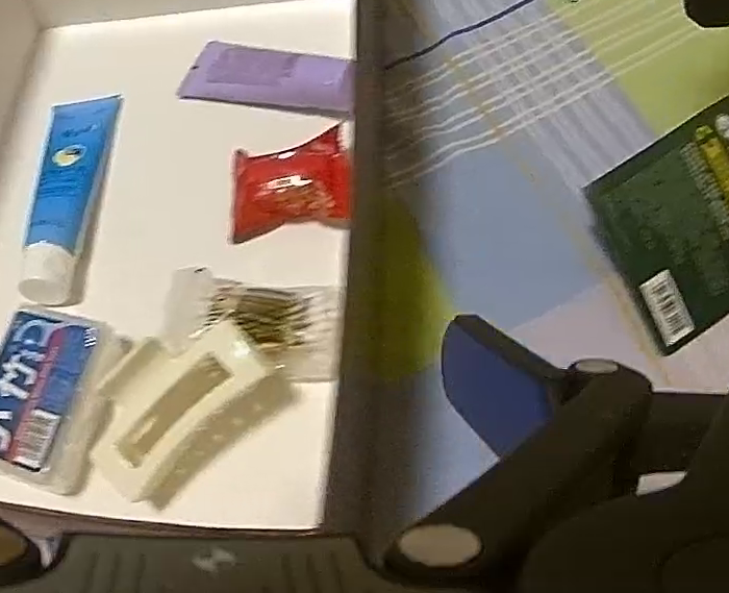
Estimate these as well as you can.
Query: In terms of distance from the camera, does the point at <120, 398> exceed the point at <98, 572>?
Result: Yes
Query: how far between the point at <682, 153> and the point at <65, 4>
(in mm)
Result: Roughly 385 millimetres
Query: Compare the depth of the point at <65, 4> and the point at <714, 425>; which is closer to the camera?
Result: The point at <714, 425>
Query: How far back from the lens is the point at <682, 153> (mm)?
Result: Roughly 344 millimetres
